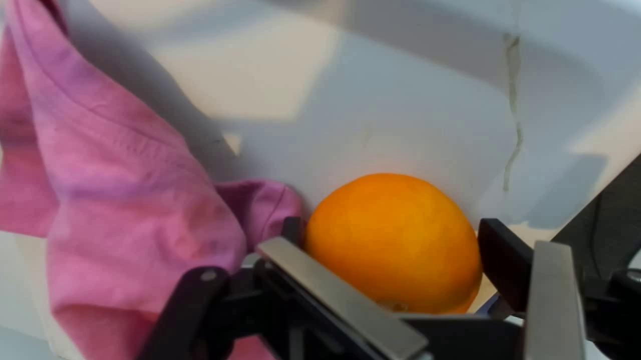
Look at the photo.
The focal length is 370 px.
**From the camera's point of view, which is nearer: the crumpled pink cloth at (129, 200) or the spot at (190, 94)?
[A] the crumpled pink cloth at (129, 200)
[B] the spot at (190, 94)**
[A] the crumpled pink cloth at (129, 200)

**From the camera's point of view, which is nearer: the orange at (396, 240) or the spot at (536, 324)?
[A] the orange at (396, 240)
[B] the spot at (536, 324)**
[B] the spot at (536, 324)

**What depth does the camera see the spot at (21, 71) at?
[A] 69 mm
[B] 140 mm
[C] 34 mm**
[B] 140 mm

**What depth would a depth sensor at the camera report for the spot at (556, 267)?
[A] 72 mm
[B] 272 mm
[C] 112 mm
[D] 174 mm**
[C] 112 mm

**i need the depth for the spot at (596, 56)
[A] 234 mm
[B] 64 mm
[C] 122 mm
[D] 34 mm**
[C] 122 mm

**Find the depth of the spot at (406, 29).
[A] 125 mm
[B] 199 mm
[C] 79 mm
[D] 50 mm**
[A] 125 mm

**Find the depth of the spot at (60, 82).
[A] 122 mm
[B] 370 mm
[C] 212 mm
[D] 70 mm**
[A] 122 mm

